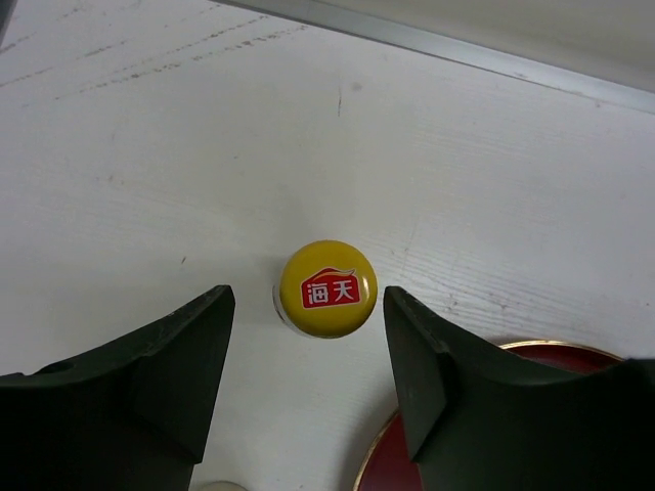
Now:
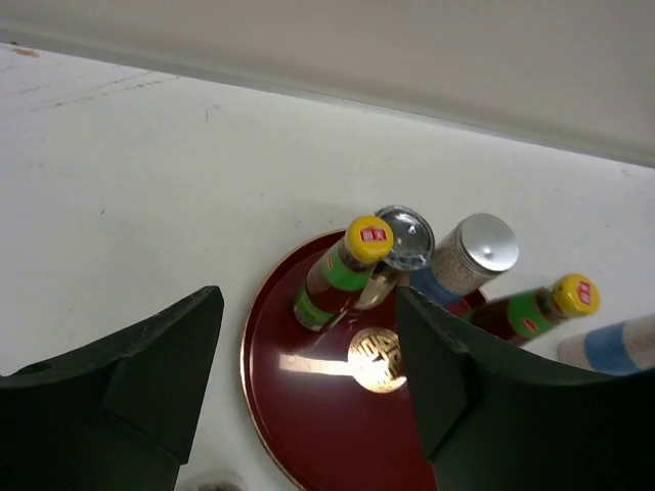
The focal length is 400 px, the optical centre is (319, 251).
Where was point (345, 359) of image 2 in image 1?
out of view
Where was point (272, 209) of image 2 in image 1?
[418, 276]
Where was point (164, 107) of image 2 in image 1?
[278, 85]
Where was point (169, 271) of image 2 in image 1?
[263, 360]
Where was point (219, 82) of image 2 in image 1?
[365, 36]
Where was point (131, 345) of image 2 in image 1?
on the gripper
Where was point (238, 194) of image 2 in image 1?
[371, 247]
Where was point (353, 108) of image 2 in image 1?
[578, 95]
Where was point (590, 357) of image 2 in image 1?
out of view
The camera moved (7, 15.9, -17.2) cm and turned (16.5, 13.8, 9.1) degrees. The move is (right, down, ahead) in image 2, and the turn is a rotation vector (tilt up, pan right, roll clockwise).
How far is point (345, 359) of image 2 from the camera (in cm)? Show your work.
Match in image 1: out of view, so can't triangulate
Estimated depth ≈ 43.1 cm
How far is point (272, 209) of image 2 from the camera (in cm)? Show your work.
Match in image 1: (418, 276)
Lens distortion: small
Corrected for the turn = (418, 276) rotated by (-16.5, -13.8, -9.1) degrees = (334, 385)
Disparity in y = 385 - 209 = 176 px
Pixels from centre = 385 - 251 = 134 px
Depth = (focal length · move down - pixels from centre · move ahead) / disparity = (400 · 15.9 - 134 · (-17.2)) / 176 = (6360 - (-2304.8)) / 176 = 8664.8 / 176 = 49.2 cm
